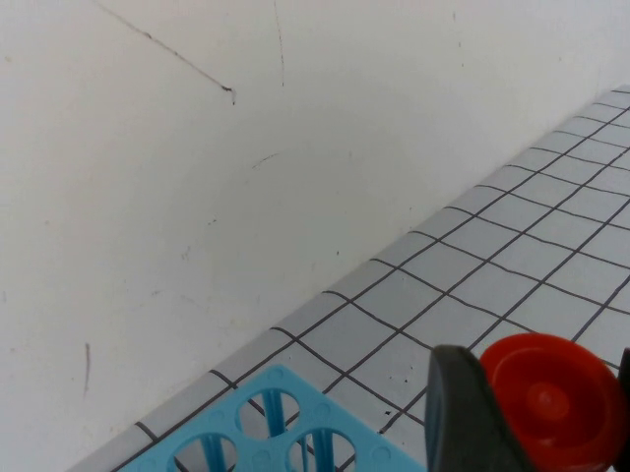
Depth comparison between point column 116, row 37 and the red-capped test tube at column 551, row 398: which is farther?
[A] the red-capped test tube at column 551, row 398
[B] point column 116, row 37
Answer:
B
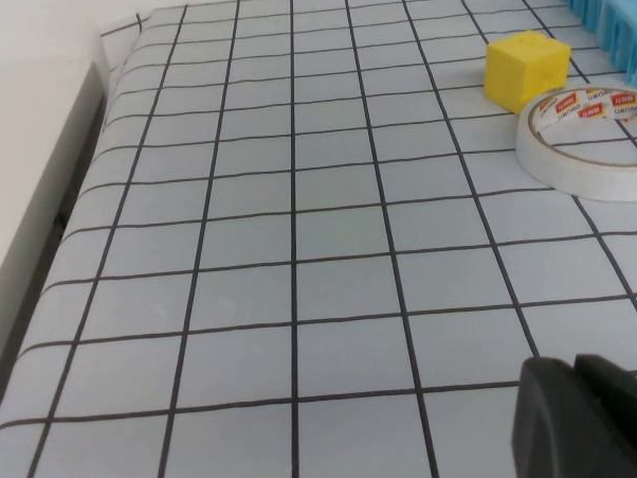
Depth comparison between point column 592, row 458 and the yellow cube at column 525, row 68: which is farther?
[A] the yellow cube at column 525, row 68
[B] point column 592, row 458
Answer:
A
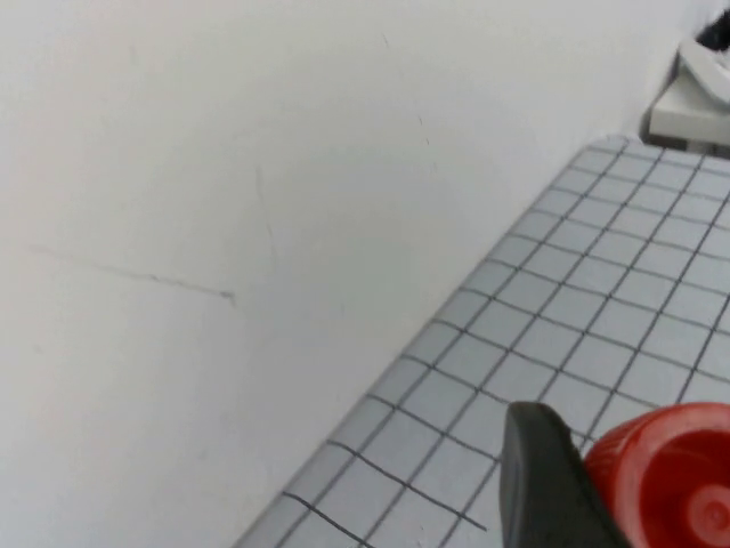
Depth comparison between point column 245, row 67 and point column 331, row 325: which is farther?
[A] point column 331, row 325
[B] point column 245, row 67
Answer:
A
